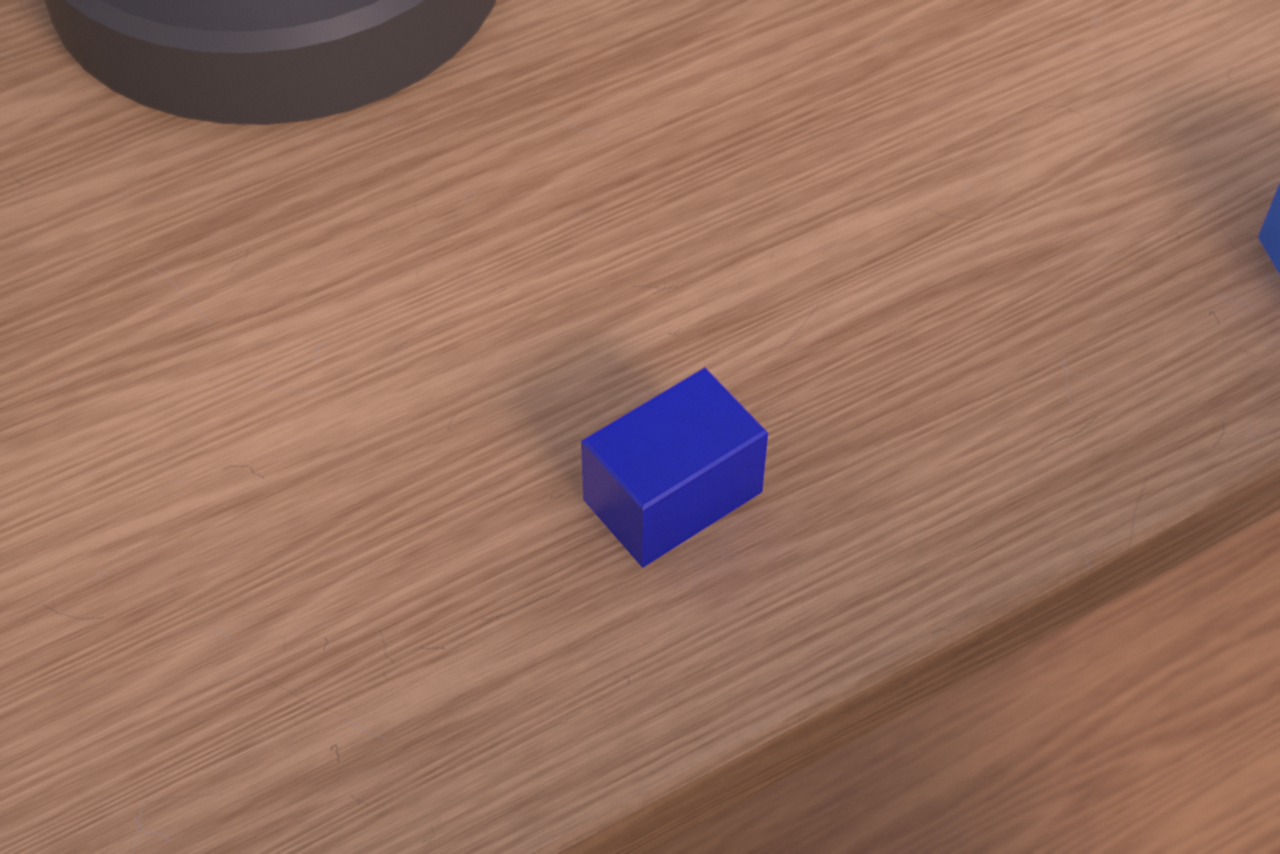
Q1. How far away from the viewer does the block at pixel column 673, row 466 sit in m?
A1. ~0.437 m

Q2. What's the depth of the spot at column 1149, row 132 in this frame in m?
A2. ~0.537 m

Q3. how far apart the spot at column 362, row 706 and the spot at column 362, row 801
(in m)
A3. ~0.023 m

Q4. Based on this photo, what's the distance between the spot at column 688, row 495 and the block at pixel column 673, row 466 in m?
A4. ~0.008 m

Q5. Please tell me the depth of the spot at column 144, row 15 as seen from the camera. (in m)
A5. ~0.513 m

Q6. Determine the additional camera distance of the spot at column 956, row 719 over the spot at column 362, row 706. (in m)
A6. ~0.754 m

